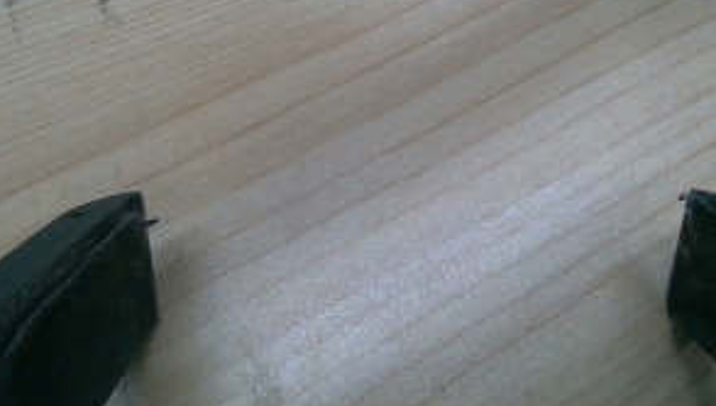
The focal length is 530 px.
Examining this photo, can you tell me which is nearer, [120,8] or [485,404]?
[485,404]

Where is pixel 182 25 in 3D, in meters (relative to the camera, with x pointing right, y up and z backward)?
(-0.042, 0.042, -0.125)

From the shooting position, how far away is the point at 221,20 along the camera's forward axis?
0.125 meters

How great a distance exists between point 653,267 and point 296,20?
0.093m

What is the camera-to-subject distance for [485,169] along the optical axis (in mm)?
108

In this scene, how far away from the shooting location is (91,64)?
0.120 metres

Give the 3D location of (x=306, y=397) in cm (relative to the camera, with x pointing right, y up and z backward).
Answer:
(-0.9, -3.3, -9.1)

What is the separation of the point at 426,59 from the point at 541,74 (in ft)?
0.085

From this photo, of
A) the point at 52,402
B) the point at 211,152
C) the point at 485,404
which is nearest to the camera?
the point at 52,402

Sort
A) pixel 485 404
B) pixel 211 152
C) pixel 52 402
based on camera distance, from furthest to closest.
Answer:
pixel 211 152, pixel 485 404, pixel 52 402

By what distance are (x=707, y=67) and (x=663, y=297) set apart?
57 mm

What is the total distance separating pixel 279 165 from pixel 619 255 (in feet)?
0.224

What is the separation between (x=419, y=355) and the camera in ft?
0.306

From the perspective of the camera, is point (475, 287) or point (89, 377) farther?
point (475, 287)

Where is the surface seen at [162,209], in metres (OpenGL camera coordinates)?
(-0.039, -0.001, -0.105)

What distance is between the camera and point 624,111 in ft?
0.372

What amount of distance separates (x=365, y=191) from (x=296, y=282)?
22 millimetres

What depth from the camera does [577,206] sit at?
10.5 centimetres

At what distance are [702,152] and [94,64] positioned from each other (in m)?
0.134

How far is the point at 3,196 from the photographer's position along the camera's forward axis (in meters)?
0.107

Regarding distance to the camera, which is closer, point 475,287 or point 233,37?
point 475,287

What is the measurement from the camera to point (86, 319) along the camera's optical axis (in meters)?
0.068

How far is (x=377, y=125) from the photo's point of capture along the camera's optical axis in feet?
0.369
